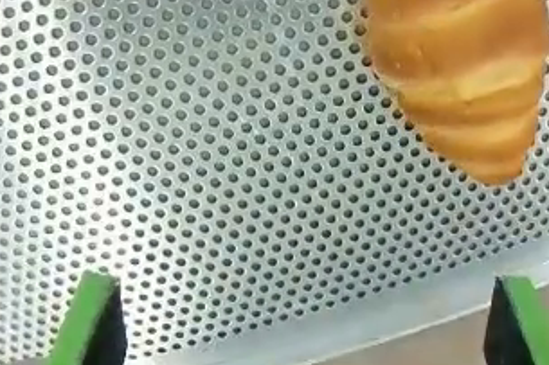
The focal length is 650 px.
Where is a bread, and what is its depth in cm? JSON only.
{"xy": [458, 6], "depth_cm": 22.3}
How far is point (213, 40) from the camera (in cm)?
25.9
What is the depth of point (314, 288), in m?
0.313
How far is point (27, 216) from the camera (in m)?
0.275
